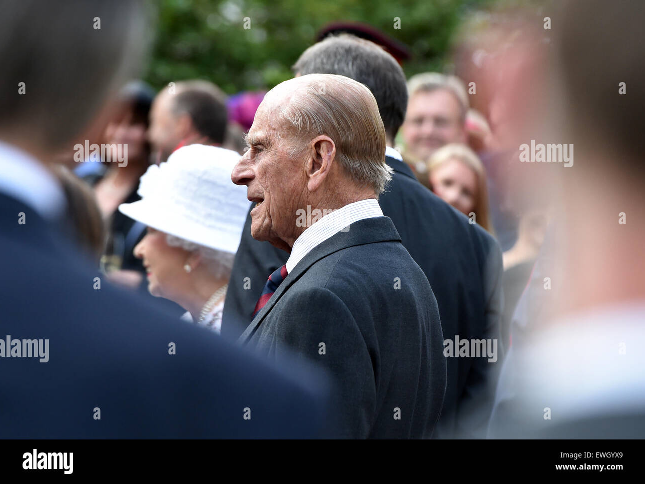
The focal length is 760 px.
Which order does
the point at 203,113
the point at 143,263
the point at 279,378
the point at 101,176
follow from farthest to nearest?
the point at 101,176 → the point at 203,113 → the point at 143,263 → the point at 279,378

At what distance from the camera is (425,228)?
116 inches

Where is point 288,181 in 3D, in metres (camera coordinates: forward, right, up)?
(2.47, -0.11, 0.20)

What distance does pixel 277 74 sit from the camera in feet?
43.0

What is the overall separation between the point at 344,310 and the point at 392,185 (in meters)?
1.02

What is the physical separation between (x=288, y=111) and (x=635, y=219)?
168 cm

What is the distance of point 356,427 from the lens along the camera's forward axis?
2061 millimetres

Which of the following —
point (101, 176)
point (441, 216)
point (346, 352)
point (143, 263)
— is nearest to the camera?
point (346, 352)

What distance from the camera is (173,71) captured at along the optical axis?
1461cm

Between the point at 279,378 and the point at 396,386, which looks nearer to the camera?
the point at 279,378

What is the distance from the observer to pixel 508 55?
2049 mm

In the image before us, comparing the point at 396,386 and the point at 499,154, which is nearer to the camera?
the point at 396,386

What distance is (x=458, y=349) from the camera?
3.05 meters

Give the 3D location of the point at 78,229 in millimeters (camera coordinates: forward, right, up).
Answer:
(3412, -1089, 54)

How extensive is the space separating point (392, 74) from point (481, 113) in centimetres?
294

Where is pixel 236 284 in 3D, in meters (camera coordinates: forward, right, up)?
(2.97, -0.33, -0.16)

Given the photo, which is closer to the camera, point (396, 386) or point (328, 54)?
point (396, 386)

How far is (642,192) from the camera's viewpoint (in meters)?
0.89

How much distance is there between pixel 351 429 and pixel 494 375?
1.27 m

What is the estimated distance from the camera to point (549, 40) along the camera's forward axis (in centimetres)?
99

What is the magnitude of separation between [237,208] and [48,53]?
8.66 feet

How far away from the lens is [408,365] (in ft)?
7.24

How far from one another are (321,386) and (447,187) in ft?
13.6
